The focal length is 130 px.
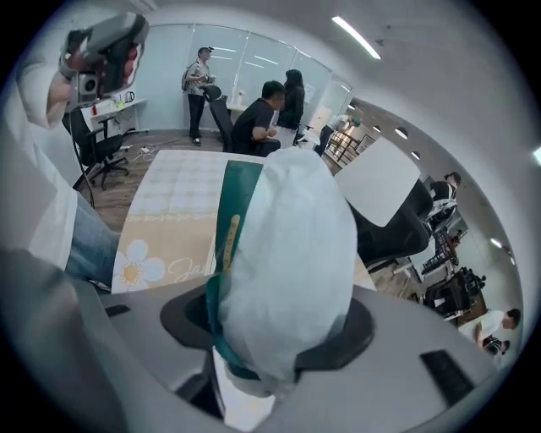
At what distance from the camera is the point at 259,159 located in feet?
2.258

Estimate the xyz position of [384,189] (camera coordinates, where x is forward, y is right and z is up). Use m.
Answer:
(0.247, 0.285, 0.060)

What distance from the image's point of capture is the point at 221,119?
0.992 meters

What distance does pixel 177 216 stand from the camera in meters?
0.333

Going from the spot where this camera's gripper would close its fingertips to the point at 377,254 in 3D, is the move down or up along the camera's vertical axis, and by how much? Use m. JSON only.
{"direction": "down", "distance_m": 0.171}

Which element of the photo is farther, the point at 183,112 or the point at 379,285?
the point at 183,112

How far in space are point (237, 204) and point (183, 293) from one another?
6.9 centimetres

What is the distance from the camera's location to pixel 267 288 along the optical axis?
2.40 inches

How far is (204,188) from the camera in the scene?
0.430 m

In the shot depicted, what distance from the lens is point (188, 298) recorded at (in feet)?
0.197

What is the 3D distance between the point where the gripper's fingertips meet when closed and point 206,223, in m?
0.300

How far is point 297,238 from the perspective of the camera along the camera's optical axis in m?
0.067

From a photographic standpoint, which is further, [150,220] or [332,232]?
[150,220]

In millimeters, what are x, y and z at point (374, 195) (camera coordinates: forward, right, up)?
(260, 264, 44)

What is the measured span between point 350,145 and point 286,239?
453.5cm

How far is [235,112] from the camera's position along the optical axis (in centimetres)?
243.8

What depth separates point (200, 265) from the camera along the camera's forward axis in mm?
278

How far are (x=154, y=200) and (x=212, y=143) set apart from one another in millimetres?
2540

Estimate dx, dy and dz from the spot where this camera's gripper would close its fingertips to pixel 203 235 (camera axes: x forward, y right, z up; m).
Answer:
(0.220, -0.171, -0.008)

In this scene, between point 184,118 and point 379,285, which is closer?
point 379,285

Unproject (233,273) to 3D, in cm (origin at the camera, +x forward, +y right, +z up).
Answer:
(7.1, -2.0, -3.6)

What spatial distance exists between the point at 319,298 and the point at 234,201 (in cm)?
8.0

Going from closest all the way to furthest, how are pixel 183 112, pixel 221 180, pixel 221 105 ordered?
1. pixel 221 180
2. pixel 221 105
3. pixel 183 112

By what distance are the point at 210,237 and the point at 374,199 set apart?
17.15 inches

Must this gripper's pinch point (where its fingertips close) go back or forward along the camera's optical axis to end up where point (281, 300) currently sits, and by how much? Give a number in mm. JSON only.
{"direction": "back", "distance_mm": 48}

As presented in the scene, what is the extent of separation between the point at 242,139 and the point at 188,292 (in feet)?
4.199

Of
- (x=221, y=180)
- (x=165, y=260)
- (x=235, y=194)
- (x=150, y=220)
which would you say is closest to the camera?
(x=235, y=194)
